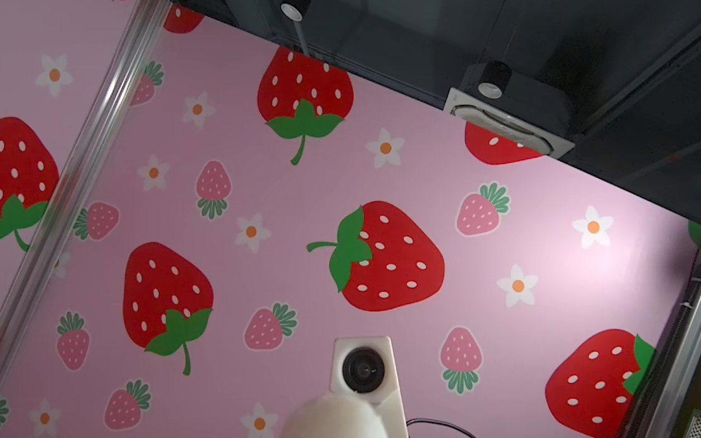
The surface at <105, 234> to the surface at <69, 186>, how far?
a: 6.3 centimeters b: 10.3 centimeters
b

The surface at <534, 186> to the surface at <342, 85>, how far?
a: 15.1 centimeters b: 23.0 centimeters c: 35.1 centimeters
c

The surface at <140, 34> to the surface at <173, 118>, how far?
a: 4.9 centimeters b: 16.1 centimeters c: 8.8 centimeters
b

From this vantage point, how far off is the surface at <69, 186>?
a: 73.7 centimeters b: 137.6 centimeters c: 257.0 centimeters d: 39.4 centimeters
a

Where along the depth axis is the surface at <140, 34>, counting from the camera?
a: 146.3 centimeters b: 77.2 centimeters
b

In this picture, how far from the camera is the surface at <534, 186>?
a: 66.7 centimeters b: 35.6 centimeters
a

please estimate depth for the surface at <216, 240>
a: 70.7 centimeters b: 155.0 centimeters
a

